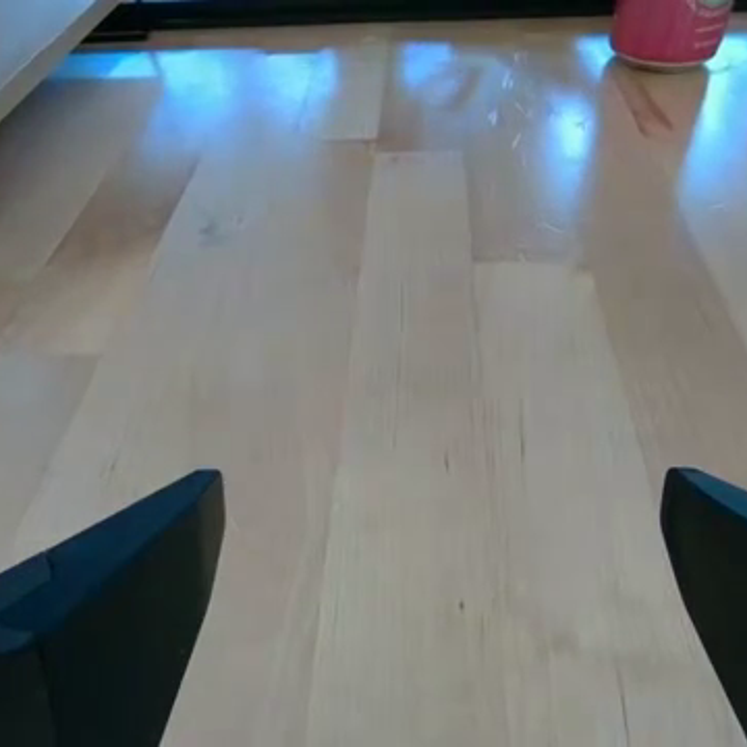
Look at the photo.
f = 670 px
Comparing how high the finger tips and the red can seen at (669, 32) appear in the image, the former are lower.
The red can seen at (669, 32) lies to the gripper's right.
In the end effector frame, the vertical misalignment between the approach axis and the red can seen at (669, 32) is 114 mm up.
